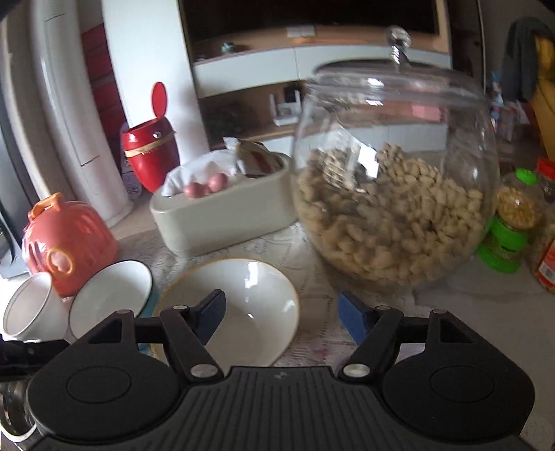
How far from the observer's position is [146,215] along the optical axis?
144.7cm

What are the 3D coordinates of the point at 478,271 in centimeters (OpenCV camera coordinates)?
(28.9, 5.6, 29.5)

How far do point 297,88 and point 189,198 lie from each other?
1.572 meters

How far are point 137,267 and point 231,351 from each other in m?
0.164

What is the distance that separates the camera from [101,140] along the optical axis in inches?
48.82

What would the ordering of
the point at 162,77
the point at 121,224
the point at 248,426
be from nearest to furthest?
the point at 248,426, the point at 162,77, the point at 121,224

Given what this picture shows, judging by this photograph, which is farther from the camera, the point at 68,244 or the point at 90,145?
the point at 90,145

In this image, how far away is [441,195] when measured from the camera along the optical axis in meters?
0.202

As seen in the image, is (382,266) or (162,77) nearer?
(382,266)

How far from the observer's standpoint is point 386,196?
0.231m

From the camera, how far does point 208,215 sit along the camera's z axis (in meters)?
0.368

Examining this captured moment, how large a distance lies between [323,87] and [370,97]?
56 millimetres

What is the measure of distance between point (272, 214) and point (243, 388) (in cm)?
35.7

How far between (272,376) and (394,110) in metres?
0.233

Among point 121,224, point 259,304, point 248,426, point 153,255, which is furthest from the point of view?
point 121,224

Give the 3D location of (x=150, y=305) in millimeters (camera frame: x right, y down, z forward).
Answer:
(-146, 80, 257)

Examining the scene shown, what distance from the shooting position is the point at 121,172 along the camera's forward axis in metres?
1.573

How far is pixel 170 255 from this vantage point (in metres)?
0.425

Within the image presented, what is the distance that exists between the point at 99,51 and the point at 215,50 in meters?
0.872

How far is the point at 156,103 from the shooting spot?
105.1cm

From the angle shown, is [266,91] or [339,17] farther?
[266,91]

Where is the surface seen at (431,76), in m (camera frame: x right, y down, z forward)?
(0.137, -0.143, 0.173)

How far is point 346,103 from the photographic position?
22.9 centimetres
